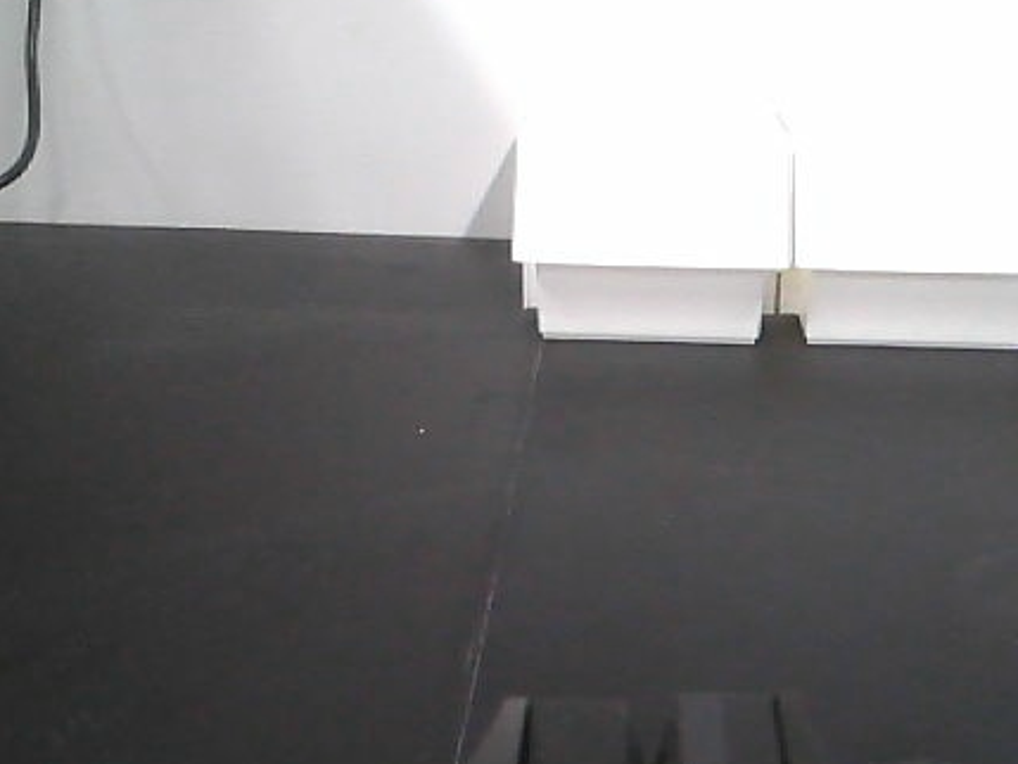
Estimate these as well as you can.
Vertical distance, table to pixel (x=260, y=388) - 0.0 inches
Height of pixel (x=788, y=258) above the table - 2.1 inches
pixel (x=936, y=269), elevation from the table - 2.0 inches
